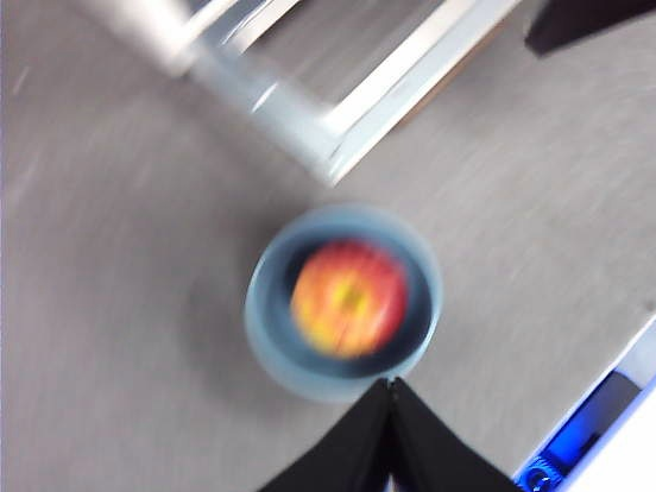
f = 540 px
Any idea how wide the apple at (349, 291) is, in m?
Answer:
approximately 0.072 m
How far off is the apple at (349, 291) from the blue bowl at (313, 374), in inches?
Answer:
approximately 2.3 in
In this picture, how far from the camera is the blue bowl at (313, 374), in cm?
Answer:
approximately 34.4 cm
